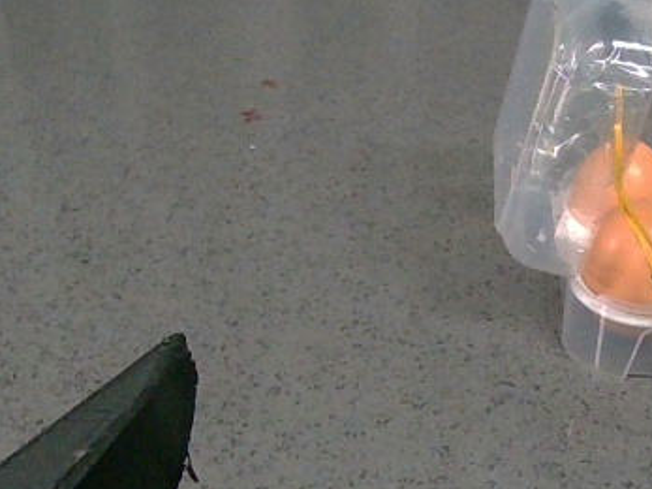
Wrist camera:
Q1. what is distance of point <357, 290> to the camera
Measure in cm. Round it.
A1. 31

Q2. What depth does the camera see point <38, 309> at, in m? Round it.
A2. 0.31

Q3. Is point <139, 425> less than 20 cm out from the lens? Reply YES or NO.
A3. YES.

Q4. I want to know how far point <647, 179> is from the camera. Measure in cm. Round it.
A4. 27

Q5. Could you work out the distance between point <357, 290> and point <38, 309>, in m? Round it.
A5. 0.12

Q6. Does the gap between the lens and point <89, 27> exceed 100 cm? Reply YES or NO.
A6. NO.

